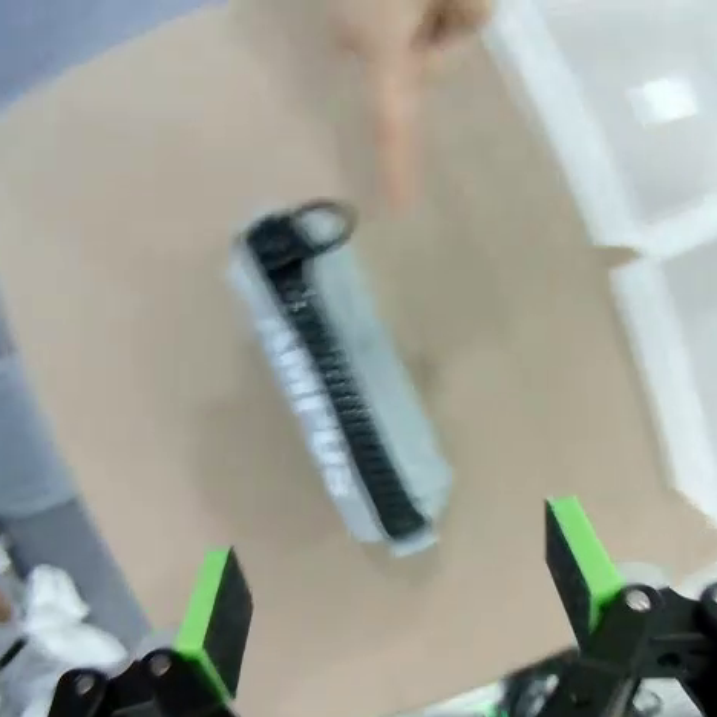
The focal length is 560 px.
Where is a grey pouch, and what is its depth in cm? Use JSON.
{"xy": [347, 383], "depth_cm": 29.0}
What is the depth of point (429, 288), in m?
0.382
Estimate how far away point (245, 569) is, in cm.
39.4
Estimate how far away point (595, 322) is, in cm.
39.7
